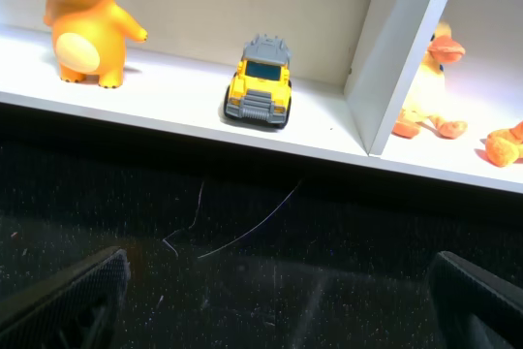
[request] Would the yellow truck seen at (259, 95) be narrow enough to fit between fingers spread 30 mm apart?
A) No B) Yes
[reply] A
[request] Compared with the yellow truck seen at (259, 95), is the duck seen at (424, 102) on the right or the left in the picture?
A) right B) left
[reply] A
